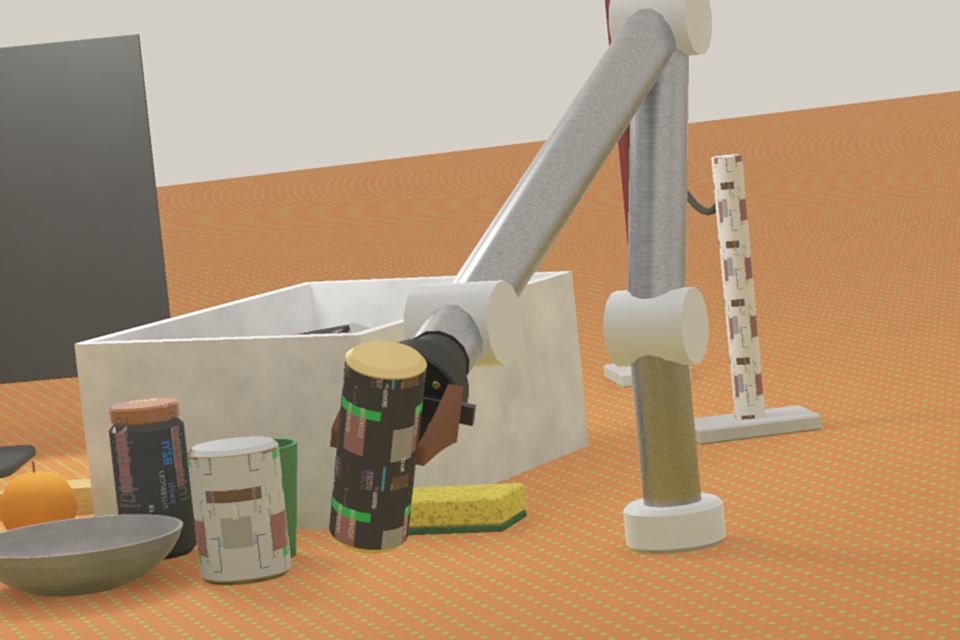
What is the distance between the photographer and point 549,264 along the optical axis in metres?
5.00

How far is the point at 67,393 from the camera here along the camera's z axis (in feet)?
13.26

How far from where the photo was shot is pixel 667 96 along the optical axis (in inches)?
105.44

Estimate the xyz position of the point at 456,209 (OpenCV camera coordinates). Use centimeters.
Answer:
(-4.3, -20.2, 615.0)

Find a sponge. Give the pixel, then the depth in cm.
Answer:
(466, 508), 283.3 cm

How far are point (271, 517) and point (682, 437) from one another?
13.32 inches

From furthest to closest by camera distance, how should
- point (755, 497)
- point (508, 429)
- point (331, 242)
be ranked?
point (331, 242) → point (508, 429) → point (755, 497)

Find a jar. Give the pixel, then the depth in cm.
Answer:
(153,464), 283.9 cm

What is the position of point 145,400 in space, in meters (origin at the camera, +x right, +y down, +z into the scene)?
(-0.287, 0.069, 2.883)

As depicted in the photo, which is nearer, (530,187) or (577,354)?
(530,187)

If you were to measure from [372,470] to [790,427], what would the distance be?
1.07m

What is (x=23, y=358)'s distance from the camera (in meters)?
3.47

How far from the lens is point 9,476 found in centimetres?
341.8

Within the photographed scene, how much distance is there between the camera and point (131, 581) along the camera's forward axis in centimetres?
274.6

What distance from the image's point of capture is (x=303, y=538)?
2891mm

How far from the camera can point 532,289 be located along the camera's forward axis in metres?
3.15

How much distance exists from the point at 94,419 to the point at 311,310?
0.39 metres

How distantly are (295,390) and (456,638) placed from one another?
0.55 meters

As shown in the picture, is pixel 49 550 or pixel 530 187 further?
pixel 49 550
